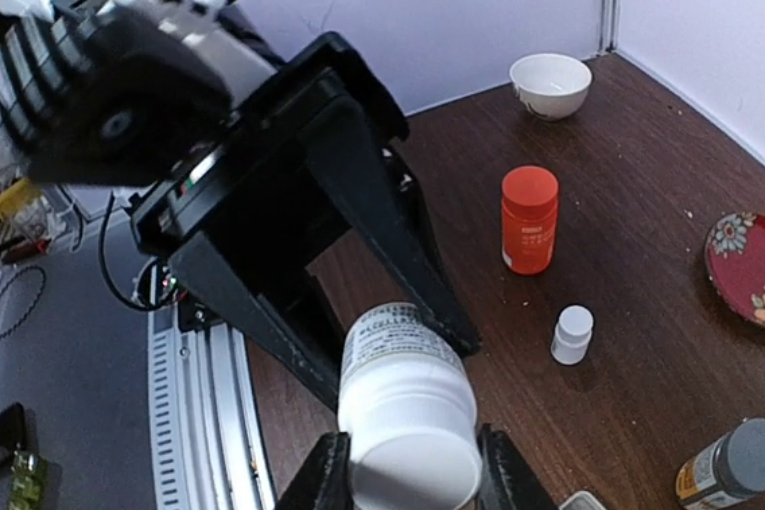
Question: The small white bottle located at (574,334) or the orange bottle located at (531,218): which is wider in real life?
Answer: orange bottle

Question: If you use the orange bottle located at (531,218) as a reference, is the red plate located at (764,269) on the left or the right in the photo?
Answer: right

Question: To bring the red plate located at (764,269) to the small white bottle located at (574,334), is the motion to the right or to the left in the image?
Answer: left

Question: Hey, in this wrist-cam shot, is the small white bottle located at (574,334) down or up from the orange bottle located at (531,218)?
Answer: down

